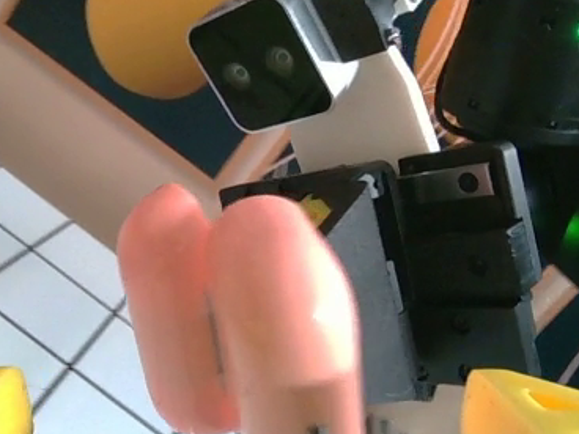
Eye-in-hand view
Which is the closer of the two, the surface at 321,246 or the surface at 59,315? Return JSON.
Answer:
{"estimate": "surface at 321,246"}
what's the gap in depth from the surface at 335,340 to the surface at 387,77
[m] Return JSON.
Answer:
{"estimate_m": 0.091}
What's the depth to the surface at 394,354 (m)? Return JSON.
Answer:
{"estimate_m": 0.171}
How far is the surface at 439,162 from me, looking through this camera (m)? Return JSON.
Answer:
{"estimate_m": 0.191}
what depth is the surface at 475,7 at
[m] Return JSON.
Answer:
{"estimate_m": 0.236}
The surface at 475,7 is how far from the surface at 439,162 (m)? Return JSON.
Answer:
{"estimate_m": 0.081}
